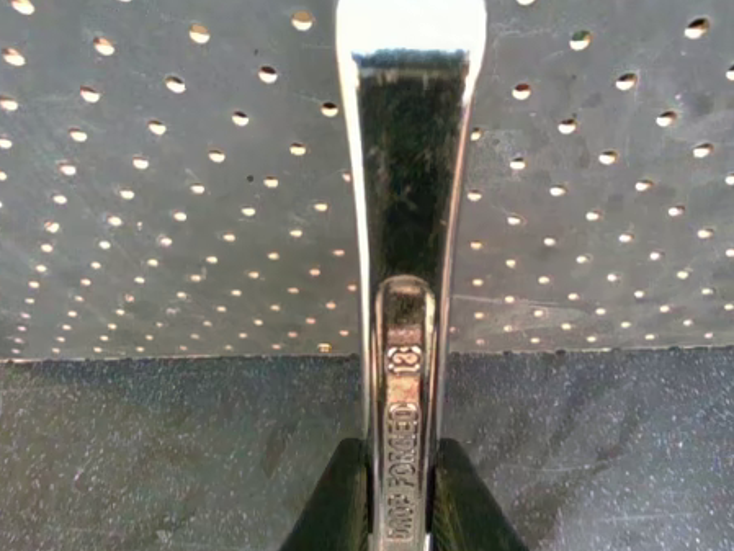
**Question:** Estimate how far from the lens the surface at (93, 25) is. Report lengths in cm.
**Answer:** 13.2 cm

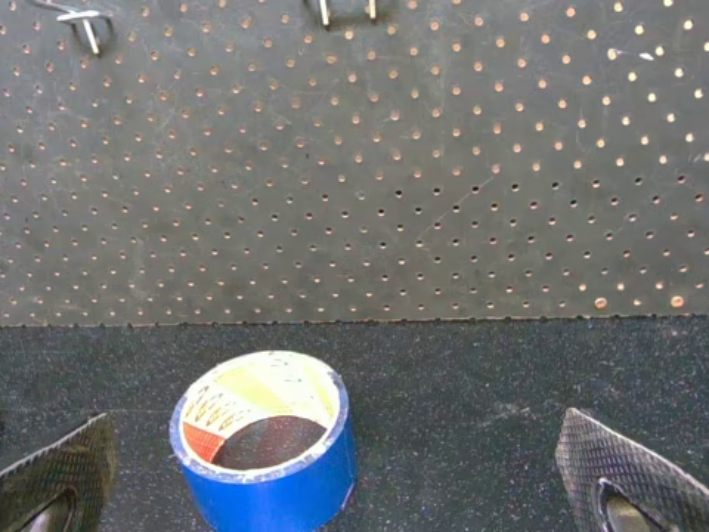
**Question:** Estimate how far from the lens the tape roll at (263, 438) is. Report lengths in cm.
**Answer:** 28.9 cm

